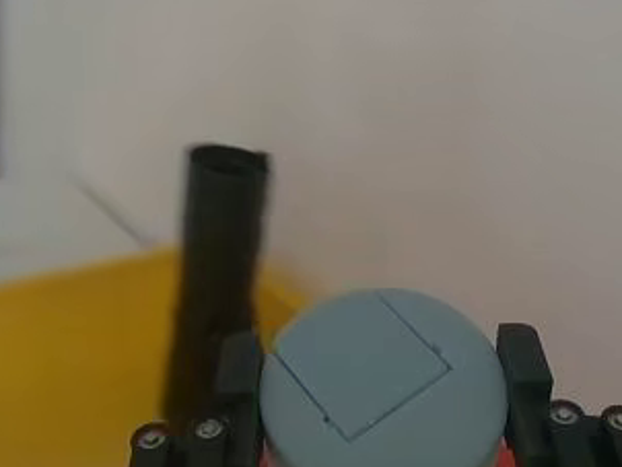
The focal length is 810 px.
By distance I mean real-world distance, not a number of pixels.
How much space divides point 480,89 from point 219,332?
0.18 meters

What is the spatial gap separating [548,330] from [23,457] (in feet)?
0.91

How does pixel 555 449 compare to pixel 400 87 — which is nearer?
pixel 555 449

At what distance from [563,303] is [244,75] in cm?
27.1

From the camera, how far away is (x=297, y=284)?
0.53m

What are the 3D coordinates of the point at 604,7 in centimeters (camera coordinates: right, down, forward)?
(12.6, -9.8, 33.7)

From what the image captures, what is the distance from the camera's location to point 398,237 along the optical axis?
45.2cm

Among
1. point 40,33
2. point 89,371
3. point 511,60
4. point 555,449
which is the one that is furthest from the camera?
point 40,33

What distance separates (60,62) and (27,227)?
18.4cm

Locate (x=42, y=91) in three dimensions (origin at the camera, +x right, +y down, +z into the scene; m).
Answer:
(-0.266, -0.142, 0.811)

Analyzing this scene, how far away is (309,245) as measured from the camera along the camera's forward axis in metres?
0.51

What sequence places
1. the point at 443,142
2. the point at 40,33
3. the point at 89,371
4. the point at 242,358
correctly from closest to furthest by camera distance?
the point at 242,358 < the point at 443,142 < the point at 89,371 < the point at 40,33

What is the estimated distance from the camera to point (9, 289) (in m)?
0.46

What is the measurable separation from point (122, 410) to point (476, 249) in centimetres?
22.5

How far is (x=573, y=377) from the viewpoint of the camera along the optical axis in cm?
37.6

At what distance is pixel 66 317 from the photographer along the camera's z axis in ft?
1.58

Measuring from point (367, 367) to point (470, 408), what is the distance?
2.2 cm

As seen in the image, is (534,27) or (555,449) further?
(534,27)

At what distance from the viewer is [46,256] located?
24.73 inches

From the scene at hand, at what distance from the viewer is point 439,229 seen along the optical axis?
427 millimetres

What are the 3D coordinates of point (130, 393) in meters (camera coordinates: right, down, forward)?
(-0.106, 0.095, 0.491)

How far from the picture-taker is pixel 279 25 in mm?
505

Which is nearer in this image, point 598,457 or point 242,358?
point 598,457
